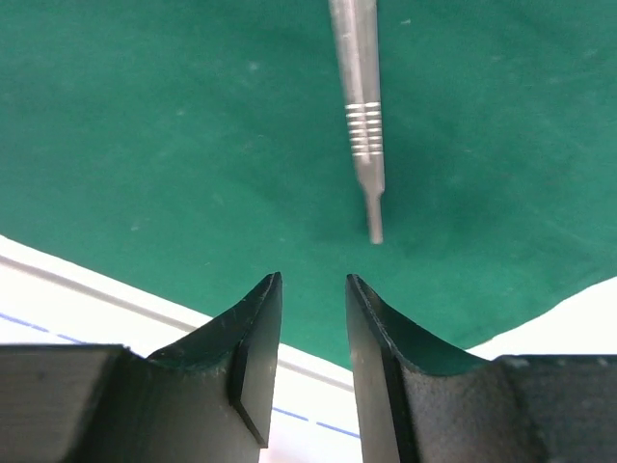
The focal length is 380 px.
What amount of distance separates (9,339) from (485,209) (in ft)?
1.26

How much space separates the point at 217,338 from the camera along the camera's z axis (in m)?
0.08

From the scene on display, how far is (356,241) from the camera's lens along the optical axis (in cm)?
16.8

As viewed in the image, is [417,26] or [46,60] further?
[46,60]

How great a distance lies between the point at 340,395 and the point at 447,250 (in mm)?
196

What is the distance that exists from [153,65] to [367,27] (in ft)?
0.23

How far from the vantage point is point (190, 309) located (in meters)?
0.24

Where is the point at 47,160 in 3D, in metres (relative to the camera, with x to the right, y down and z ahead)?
(-0.116, -0.033, 0.162)

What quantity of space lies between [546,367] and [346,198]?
0.12 metres

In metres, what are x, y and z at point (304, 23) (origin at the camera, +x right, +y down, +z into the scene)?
(-0.003, -0.061, 0.107)

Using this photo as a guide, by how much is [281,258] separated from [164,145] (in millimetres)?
74

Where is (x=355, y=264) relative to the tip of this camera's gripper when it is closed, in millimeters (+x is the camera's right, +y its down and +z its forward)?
(20, -5, 30)

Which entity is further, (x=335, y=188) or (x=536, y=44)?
(x=335, y=188)

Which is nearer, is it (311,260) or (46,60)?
(46,60)

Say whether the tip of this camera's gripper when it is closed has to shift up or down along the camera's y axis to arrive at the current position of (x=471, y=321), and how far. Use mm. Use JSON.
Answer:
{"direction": "down", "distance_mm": 26}

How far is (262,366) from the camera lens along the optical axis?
99mm

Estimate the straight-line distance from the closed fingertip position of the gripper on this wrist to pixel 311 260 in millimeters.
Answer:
34

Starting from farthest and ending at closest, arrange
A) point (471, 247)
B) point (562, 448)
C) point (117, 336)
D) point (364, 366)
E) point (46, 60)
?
point (117, 336), point (471, 247), point (46, 60), point (364, 366), point (562, 448)

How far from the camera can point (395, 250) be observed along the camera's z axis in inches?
6.63

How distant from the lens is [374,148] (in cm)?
13.2

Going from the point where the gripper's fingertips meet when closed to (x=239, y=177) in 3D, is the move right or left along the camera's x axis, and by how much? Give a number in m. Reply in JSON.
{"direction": "left", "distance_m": 0.029}

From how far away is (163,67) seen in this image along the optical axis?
4.83 inches

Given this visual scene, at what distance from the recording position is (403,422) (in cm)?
5.9

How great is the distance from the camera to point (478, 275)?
172 mm

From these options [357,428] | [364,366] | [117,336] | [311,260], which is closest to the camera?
[364,366]

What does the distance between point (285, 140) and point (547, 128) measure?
8.5 centimetres

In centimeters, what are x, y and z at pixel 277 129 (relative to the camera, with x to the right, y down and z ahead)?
(-1.4, -3.8, 13.3)
